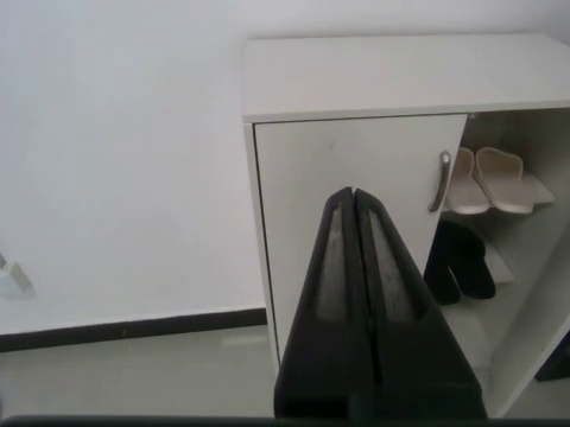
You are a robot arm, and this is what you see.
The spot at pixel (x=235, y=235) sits 34.4 in from the camera.
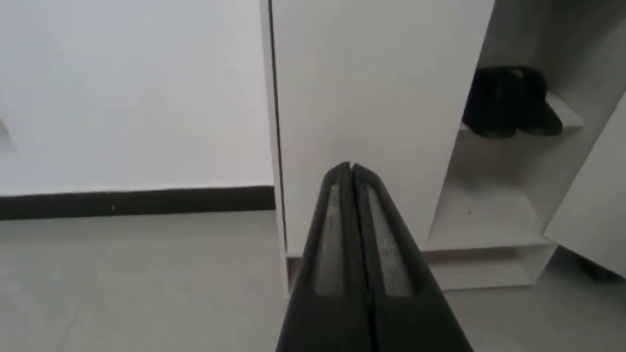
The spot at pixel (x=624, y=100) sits 20.3 in from the camera.
